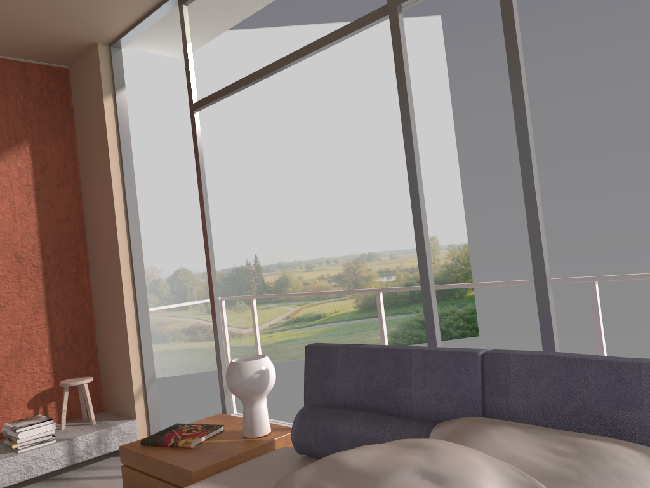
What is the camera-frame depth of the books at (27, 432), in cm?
390.8
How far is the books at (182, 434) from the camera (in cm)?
259.6
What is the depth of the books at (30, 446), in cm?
390.6
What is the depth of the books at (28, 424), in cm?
391.3
